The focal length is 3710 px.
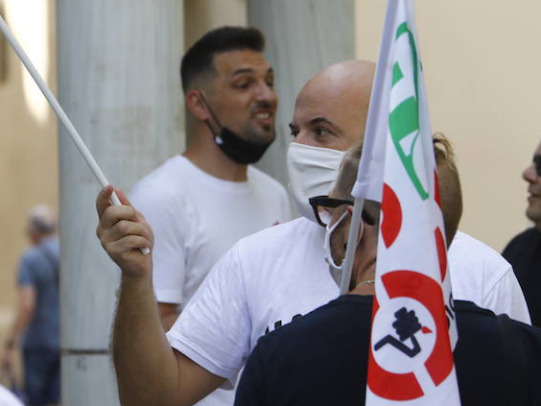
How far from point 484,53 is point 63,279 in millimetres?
13459

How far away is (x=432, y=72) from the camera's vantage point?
84.0 feet

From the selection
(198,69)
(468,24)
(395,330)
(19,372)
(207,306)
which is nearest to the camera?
(395,330)

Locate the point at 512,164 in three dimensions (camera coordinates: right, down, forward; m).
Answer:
(1.67, -0.26, 25.51)

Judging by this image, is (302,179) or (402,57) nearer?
(402,57)

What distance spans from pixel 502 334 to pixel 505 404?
0.16 m

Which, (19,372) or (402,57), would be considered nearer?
(402,57)

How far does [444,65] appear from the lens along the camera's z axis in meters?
25.4

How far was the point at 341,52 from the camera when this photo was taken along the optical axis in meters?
14.7

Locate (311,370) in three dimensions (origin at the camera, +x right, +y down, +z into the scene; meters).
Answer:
(0.08, 0.31, 6.83)

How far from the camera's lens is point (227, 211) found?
1074cm

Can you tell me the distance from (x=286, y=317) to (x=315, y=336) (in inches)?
42.4

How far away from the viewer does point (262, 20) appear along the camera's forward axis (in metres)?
14.9

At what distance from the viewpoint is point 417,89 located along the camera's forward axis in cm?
696

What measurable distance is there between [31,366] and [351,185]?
1836 centimetres

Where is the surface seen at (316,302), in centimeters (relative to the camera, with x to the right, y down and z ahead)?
(10, 22, 801)

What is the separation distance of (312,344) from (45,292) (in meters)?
18.9

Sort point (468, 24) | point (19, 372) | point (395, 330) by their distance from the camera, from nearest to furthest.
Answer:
point (395, 330)
point (468, 24)
point (19, 372)

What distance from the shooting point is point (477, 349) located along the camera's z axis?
6866 mm

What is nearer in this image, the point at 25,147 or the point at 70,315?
the point at 70,315

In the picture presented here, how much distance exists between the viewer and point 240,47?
448 inches

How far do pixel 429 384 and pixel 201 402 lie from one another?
3404mm

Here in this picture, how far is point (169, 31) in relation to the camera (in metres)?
12.3
